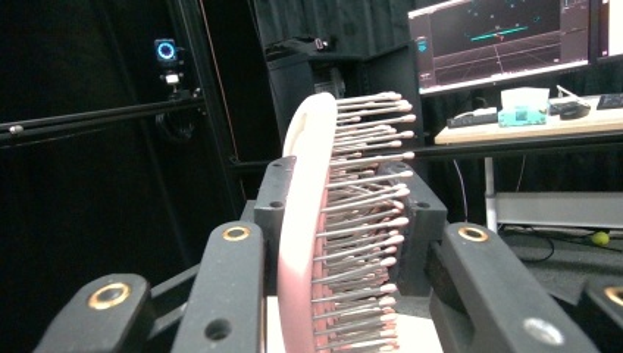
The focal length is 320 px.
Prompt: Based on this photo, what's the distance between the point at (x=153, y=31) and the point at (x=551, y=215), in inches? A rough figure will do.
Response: 72 in

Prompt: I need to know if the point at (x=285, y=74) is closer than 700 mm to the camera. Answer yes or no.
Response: no

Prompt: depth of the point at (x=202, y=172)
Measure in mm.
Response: 1427 mm

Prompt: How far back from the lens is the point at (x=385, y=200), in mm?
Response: 87 mm

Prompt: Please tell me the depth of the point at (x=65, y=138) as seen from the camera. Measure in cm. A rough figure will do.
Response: 98 cm

